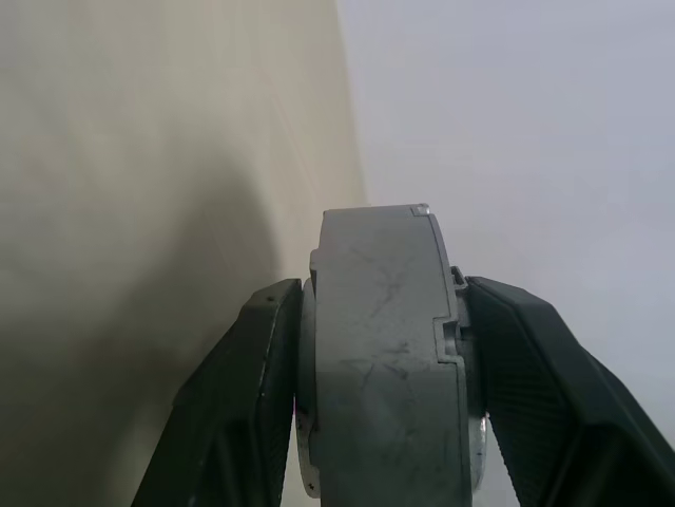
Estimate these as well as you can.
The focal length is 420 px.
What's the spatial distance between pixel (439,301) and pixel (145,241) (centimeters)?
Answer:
Around 6.1 centimeters.
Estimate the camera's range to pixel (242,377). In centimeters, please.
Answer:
The camera is 6.4 centimeters from pixel (242,377).
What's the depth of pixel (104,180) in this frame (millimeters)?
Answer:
Estimated at 77 millimeters.
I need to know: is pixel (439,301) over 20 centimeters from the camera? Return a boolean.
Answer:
False
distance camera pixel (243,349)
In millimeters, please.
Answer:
I'd estimate 69 millimeters.
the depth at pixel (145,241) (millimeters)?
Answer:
It's 85 millimeters away.
